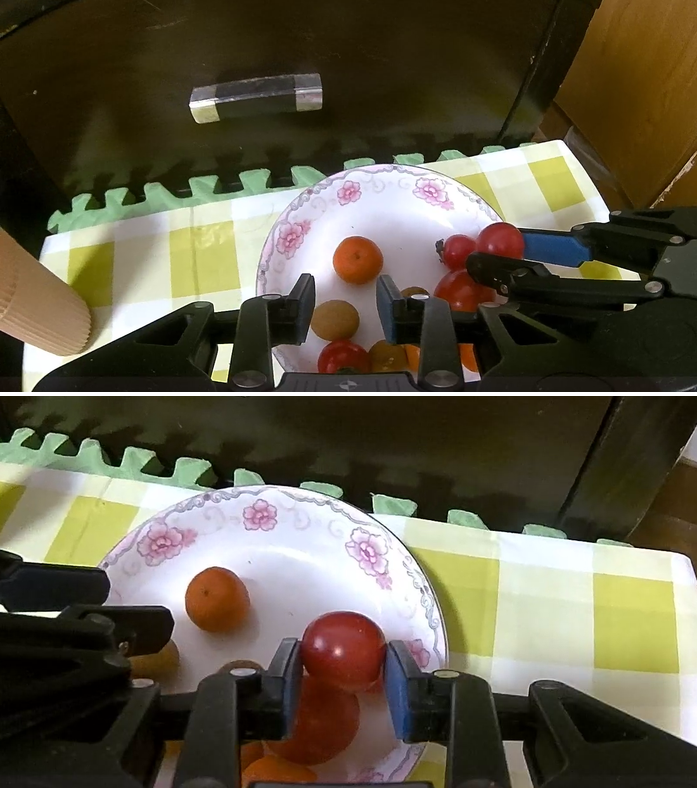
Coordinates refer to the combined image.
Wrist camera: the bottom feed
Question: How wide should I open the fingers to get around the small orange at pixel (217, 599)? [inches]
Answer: About 1.3 inches, judging by the image.

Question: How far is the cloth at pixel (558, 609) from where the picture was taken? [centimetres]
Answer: Close to 23.4 centimetres.

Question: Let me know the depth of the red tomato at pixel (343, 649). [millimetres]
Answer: Depth: 145 millimetres.

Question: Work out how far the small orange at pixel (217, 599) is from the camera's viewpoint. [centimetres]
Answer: Close to 21.8 centimetres.

